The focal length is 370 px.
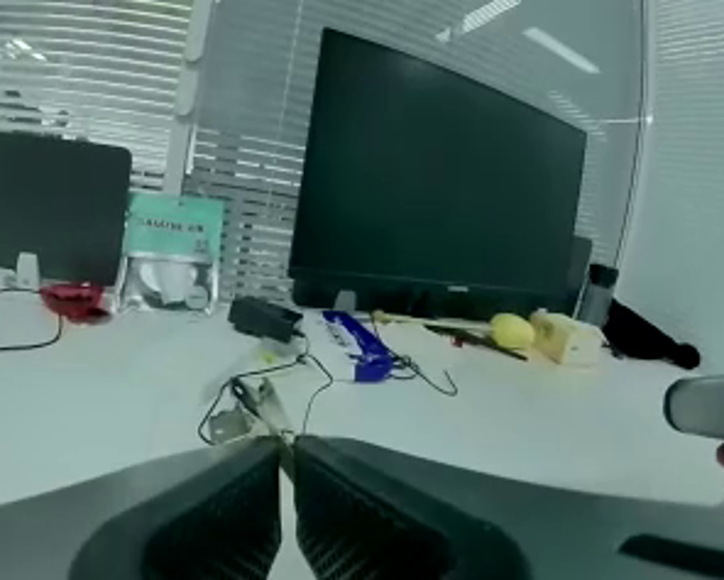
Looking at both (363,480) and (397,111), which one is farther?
(397,111)

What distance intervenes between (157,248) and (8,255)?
0.856ft

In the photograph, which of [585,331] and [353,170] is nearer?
[353,170]

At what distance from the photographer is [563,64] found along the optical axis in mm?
833

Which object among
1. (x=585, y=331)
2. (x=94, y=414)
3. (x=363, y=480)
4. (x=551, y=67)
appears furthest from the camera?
(x=551, y=67)

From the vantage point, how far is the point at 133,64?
474mm

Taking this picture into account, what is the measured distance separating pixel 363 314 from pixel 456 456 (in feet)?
1.167

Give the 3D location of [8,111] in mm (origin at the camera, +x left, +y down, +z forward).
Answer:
(585, -302, 404)

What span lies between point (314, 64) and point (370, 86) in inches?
7.50

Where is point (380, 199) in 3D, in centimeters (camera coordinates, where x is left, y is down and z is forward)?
(-2.9, -13.2, 53.6)

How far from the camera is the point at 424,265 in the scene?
0.602 metres

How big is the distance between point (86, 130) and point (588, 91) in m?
1.191

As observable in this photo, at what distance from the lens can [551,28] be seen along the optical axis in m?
0.793

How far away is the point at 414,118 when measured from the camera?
20.74 inches

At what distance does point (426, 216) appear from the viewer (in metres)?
0.579

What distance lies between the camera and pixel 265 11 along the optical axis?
0.536 metres

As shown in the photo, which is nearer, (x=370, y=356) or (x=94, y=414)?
(x=94, y=414)

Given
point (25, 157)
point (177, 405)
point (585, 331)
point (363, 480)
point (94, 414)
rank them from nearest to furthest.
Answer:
point (363, 480) → point (94, 414) → point (177, 405) → point (25, 157) → point (585, 331)

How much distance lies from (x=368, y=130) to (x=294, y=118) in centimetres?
18.6

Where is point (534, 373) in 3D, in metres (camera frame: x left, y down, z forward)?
(-0.304, 0.146, 0.638)

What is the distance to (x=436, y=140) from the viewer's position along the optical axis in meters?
0.553

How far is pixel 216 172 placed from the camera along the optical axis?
0.578m

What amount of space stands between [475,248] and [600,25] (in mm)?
875
